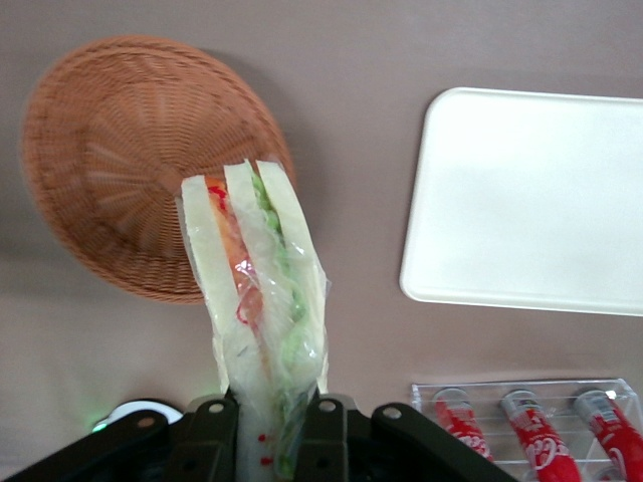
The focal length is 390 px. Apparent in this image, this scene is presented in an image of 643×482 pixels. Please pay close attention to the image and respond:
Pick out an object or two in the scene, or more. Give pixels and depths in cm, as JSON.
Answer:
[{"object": "basket", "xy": [111, 151], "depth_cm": 44.7}, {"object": "wrapped wedge sandwich", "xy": [256, 291], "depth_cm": 12.6}]

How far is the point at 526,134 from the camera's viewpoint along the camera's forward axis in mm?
427

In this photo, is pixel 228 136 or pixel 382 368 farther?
pixel 382 368

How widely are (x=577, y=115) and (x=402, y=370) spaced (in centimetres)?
39.8

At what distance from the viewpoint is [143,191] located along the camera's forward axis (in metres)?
0.47

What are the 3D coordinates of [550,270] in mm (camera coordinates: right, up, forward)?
(291, -31, 499)

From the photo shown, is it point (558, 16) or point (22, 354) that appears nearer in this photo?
point (558, 16)

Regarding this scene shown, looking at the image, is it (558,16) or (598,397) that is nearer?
(558,16)

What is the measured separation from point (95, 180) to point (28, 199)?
4.27 inches

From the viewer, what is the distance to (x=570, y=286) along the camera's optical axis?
507mm

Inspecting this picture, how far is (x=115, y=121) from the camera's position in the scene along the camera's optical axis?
43.1 cm

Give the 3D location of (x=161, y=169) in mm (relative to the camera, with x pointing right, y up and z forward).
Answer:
(-191, 90, 454)

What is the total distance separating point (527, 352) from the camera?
0.56 meters

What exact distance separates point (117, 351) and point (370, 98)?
0.52 metres

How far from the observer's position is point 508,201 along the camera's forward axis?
0.46 meters

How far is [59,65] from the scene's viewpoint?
370 millimetres

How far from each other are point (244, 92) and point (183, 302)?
0.26 metres

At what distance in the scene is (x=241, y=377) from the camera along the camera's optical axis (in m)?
0.12
